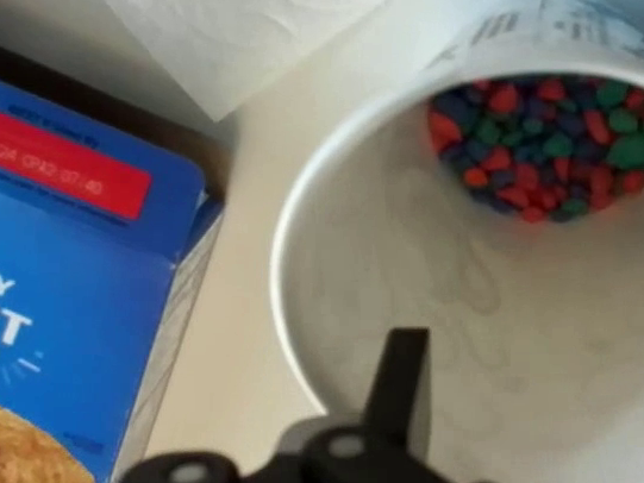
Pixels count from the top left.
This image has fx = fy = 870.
### How much larger is the depth of the point at [81, 27] than that of the point at [452, 276]?
approx. 5.0cm

### closer one? the point at [387, 431] / the paper cups near [552, 315]
the point at [387, 431]

### From where this photo was taken, how far away is the point at [137, 158]?
approx. 23.3cm

### closest to cam between the point at [555, 326] and the point at [92, 17]?
the point at [555, 326]

### How far off is the point at [147, 309] from whoever took this picture?
approx. 24.8cm

### How far would I have to move to get from the point at [452, 276] to the paper cups near [552, 315] in a straight line?
approx. 2.6cm

